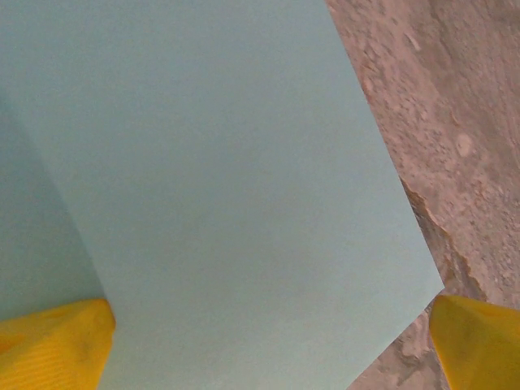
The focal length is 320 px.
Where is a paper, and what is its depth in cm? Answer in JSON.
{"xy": [205, 134], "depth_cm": 10.4}
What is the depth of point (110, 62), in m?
0.089
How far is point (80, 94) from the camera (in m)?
0.087
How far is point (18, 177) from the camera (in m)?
0.085
